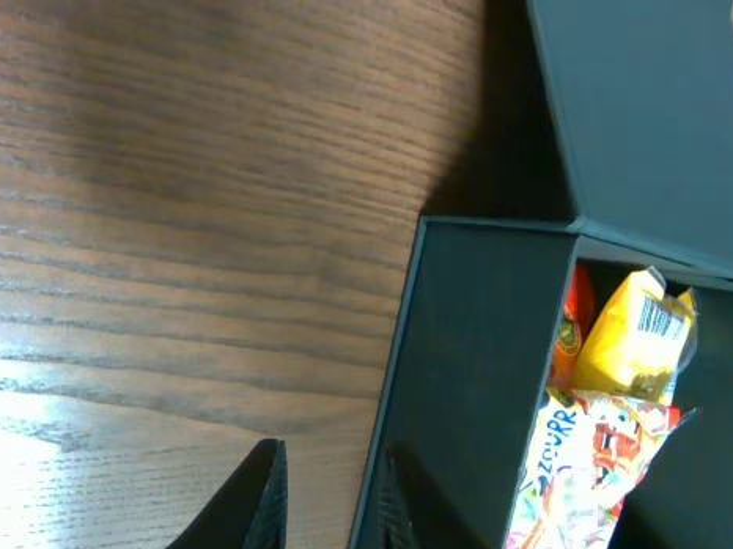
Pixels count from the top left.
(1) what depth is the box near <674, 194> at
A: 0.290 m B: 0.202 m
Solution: B
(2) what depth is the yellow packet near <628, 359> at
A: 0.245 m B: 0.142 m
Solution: A
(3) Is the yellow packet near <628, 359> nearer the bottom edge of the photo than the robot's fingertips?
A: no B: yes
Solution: A
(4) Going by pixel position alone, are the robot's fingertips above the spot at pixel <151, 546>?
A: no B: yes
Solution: B
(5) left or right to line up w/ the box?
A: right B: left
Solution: A
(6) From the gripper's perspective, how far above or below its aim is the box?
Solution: Up: 0.015 m.
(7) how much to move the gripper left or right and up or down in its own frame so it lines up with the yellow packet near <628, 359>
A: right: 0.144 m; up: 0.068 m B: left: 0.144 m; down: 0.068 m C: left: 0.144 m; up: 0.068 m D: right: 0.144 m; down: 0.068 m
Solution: D
